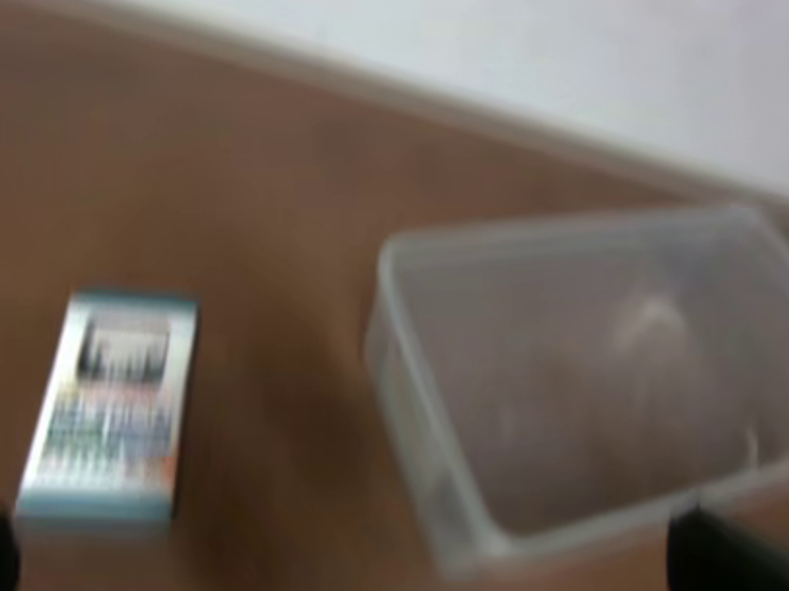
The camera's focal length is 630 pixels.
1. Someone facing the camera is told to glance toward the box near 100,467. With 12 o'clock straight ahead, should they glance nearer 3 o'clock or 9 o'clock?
3 o'clock
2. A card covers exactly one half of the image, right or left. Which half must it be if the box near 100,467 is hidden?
left
